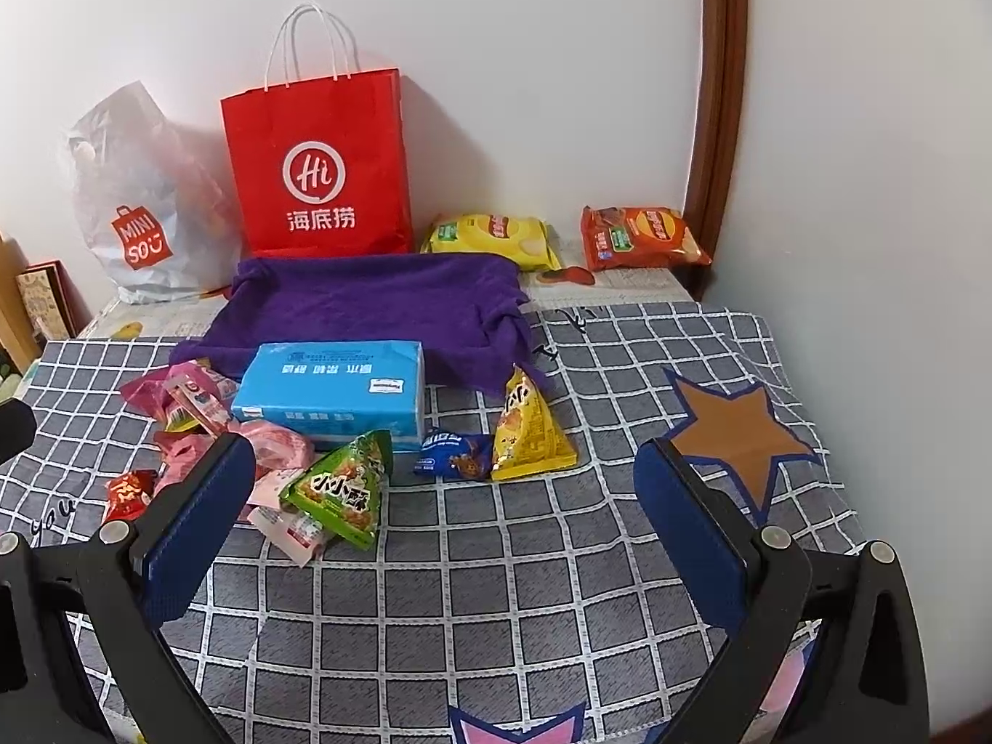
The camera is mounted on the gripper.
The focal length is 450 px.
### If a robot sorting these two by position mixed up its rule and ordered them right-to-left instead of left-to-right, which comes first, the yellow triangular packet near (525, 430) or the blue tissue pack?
the yellow triangular packet

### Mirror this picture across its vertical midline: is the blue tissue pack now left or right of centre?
right

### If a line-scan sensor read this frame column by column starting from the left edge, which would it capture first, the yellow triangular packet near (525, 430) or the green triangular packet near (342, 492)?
the green triangular packet

